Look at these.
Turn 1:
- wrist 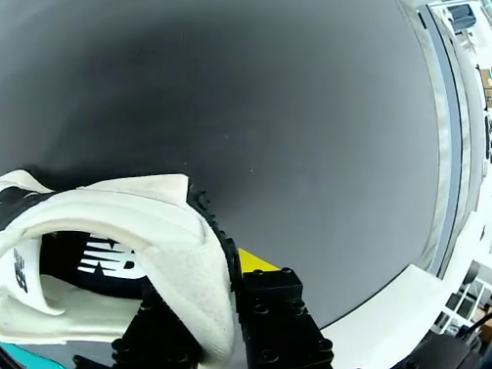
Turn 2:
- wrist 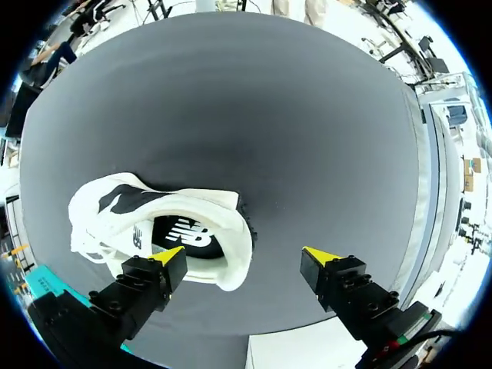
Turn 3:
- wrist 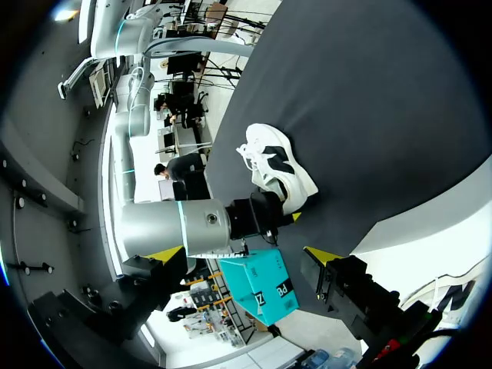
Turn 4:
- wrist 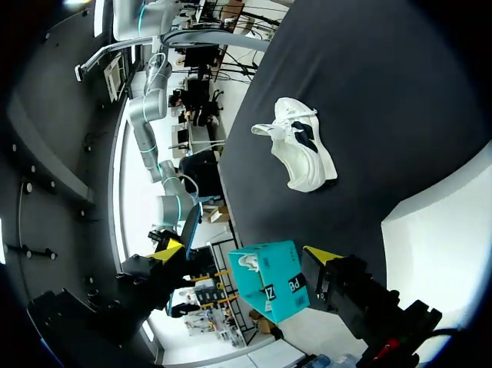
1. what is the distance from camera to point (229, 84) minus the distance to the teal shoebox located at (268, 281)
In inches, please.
88.4 inches
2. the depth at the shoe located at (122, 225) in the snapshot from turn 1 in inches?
2.7 inches
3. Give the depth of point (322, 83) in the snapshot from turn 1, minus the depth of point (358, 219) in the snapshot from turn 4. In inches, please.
-4.6 inches
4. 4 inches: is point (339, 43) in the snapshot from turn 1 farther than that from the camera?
yes
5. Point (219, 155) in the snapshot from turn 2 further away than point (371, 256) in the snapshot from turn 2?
no
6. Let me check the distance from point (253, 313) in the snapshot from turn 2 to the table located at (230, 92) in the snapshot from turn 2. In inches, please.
14.4 inches
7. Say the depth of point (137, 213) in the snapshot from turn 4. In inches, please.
113.3 inches
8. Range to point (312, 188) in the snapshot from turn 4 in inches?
13.6 inches
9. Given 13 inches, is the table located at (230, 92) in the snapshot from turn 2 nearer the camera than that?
yes
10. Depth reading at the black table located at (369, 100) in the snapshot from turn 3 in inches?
8.2 inches
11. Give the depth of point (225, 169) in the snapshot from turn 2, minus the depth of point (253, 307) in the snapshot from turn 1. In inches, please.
5.4 inches
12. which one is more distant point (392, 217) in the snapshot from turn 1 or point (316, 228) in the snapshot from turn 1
point (392, 217) in the snapshot from turn 1
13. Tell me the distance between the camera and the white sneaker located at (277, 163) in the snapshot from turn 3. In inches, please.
15.6 inches
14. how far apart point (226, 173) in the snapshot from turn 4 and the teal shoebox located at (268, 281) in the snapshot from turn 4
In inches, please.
32.2 inches
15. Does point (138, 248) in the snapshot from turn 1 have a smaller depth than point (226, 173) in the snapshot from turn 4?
yes
